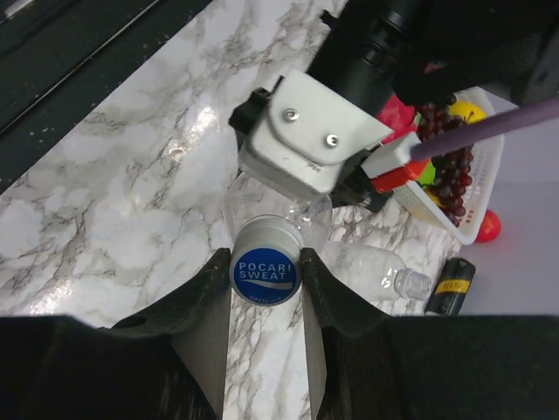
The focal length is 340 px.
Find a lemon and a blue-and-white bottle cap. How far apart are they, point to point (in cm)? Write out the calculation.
Lemon: at (460, 109), depth ≈ 60.0 cm
Blue-and-white bottle cap: at (265, 275), depth ≈ 13.3 cm
Difference in the image plane ≈ 38.1 cm
Depth difference = 60.0 - 13.3 = 46.7 cm
Total distance = √(difference in the image plane² + depth difference²) = √(38.1² + 46.7²) = 60.3 cm
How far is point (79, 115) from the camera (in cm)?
35.0
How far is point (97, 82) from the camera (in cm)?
35.8
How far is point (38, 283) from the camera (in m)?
0.331
